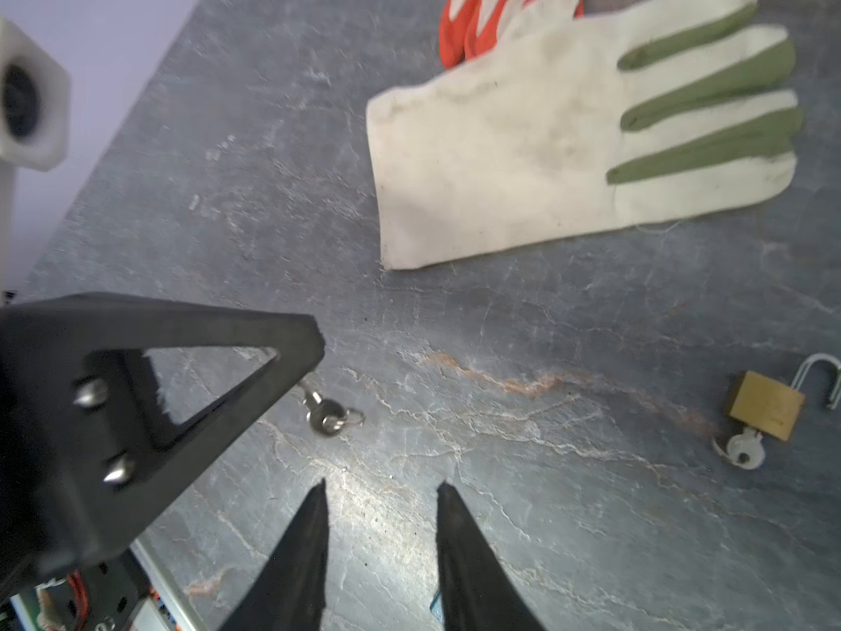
**If the brass padlock near x=766, y=411 were nudged slightly rightward in the image, would it get farther sideways from the small silver key near x=325, y=416?**
Yes

**If the brass padlock near x=766, y=411 had been mistakenly moved to exactly where the small silver key near x=325, y=416 is, which way would it need to go back in the image, left or right?**
Right

